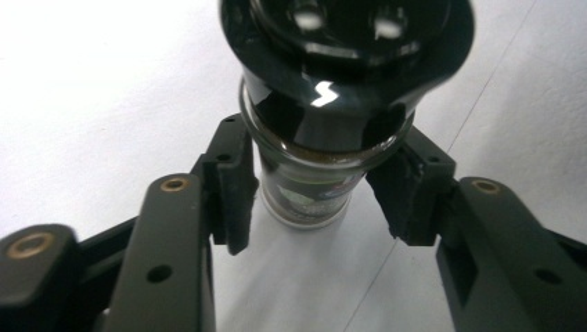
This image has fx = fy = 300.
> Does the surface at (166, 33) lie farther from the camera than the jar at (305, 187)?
Yes.
